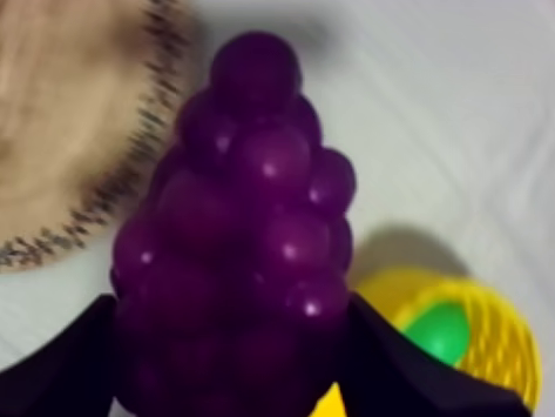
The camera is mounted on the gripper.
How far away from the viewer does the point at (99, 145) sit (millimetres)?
291 mm

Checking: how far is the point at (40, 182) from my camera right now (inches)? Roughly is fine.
11 in

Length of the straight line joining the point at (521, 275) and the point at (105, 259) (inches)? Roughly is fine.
14 in

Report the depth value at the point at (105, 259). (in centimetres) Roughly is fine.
31 cm

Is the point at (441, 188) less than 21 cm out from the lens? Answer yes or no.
no

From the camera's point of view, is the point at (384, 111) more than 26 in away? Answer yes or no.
no

